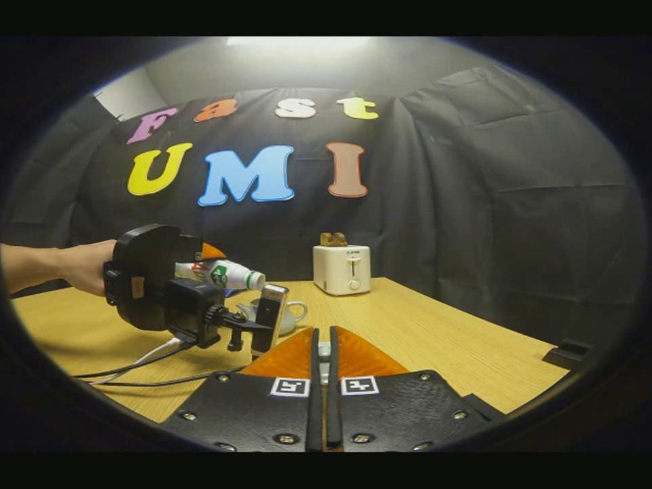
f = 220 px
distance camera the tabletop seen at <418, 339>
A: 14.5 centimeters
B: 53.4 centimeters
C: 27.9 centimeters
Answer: C
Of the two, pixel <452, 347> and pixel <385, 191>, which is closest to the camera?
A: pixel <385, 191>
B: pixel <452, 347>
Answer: B
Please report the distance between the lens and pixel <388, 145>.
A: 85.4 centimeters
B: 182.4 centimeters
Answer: A
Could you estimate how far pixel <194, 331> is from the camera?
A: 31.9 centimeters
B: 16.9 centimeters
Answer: B
